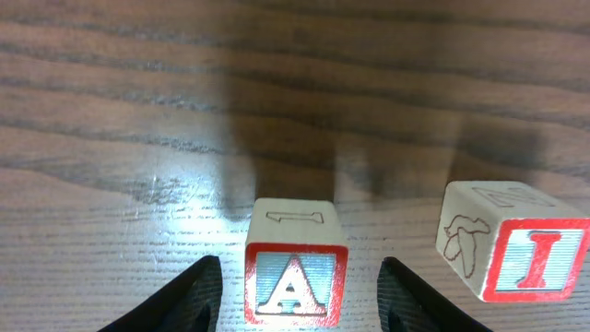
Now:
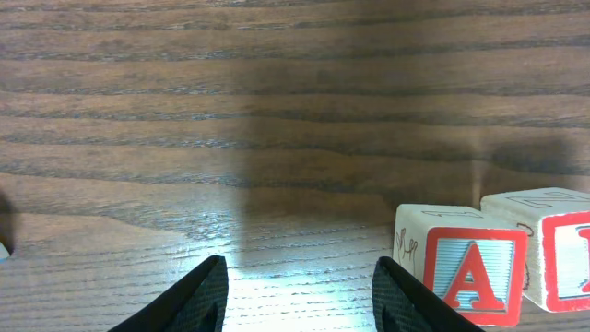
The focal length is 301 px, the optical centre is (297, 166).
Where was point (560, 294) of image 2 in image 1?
[497, 287]
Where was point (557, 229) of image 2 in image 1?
[513, 231]
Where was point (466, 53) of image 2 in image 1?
[463, 27]
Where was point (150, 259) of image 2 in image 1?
[95, 220]
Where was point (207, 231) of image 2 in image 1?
[159, 195]
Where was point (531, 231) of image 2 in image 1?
[488, 229]
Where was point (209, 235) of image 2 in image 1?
[161, 200]
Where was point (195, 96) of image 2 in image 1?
[144, 40]
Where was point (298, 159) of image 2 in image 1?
[263, 127]
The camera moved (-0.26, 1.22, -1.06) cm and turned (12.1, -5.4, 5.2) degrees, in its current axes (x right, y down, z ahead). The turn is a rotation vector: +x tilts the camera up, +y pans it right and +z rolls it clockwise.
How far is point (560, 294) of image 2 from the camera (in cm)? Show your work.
Match in image 1: (497, 287)
Lens distortion: small
With the camera's turn undone = (497, 287) rotated by (-12.1, 5.4, -5.2) degrees = (584, 358)
Disparity in y = 358 - 294 = 64 px
Pixels from centre = 358 - 166 = 192 px
Depth = (focal length · move down - pixels from centre · move ahead) / disparity = (301 · 1.22 - 192 · (-1.06)) / 64 = (367.22 - (-203.52)) / 64 = 570.74 / 64 = 8.9 cm
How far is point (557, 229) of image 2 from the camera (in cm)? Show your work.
Match in image 1: (513, 231)
Lens distortion: small
With the camera's turn undone = (513, 231) rotated by (-12.1, 5.4, -5.2) degrees = (586, 285)
Disparity in y = 285 - 229 = 56 px
Pixels from centre = 285 - 166 = 119 px
Depth = (focal length · move down - pixels from centre · move ahead) / disparity = (301 · 1.22 - 119 · (-1.06)) / 56 = (367.22 - (-126.14)) / 56 = 493.36 / 56 = 8.8 cm
